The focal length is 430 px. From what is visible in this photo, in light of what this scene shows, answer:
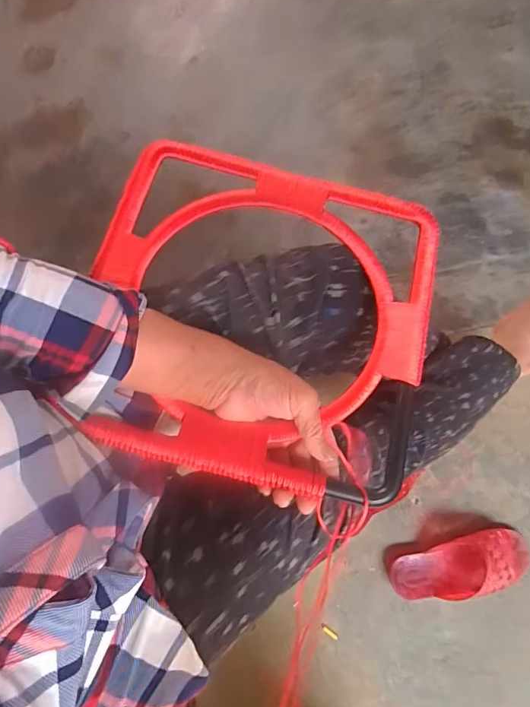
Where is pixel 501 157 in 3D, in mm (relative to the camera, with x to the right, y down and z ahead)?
(560, -461, 1037)

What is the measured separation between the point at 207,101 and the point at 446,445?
41.12 inches

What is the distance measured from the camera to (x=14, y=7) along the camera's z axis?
1.155 meters

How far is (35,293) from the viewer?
0.317m

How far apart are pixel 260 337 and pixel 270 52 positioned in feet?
3.417

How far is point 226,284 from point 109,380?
14.8cm

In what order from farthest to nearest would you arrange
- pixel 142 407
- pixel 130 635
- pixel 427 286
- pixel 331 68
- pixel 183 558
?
pixel 331 68
pixel 427 286
pixel 142 407
pixel 183 558
pixel 130 635

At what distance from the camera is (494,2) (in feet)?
3.906

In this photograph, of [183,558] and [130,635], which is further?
[183,558]

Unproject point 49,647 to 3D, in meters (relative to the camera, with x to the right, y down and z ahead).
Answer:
(-0.119, 0.162, 0.226)

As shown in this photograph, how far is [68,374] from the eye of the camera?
1.137 feet

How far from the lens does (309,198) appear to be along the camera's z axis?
18.76 inches

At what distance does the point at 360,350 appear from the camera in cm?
47.7

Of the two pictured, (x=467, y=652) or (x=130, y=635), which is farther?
(x=467, y=652)

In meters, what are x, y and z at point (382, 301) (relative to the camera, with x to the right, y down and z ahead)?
(0.119, -0.052, 0.436)

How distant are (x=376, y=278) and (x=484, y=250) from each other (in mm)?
650

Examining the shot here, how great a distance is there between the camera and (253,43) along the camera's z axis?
43.28 inches

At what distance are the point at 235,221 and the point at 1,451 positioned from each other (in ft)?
2.553

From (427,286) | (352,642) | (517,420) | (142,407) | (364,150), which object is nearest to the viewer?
(142,407)

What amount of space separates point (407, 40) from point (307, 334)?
1.113 metres

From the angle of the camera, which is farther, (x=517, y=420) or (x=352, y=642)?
(x=517, y=420)

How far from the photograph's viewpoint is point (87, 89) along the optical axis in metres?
1.190

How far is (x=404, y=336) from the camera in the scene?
41.9cm
